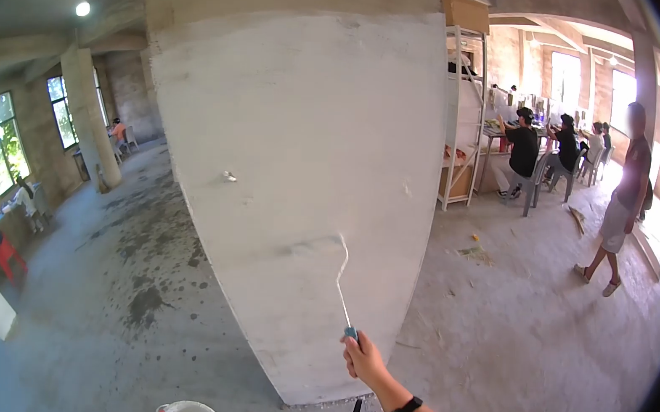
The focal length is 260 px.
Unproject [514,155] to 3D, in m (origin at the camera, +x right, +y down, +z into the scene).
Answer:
(2.239, -0.582, 2.490)

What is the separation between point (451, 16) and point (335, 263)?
2508 millimetres

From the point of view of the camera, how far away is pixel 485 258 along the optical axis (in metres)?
2.083

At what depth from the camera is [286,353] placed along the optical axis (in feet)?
2.418

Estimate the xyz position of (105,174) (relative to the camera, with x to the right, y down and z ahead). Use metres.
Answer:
(-4.022, -0.576, 3.344)

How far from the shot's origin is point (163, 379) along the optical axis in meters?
1.146

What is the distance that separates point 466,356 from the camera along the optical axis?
1.274m

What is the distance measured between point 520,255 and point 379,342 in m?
2.182

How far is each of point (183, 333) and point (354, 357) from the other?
1700mm

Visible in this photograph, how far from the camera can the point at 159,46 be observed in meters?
0.270

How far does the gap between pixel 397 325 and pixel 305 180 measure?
1.972 ft

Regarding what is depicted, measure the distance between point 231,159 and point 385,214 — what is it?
1.035 ft

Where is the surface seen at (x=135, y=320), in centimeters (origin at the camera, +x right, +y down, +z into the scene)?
(-156.0, 95.9, 152.0)

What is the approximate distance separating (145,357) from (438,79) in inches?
85.10

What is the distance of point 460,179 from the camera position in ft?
8.780

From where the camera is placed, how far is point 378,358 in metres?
0.404

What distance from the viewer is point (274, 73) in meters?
0.347

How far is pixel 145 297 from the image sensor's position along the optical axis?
173.1 cm
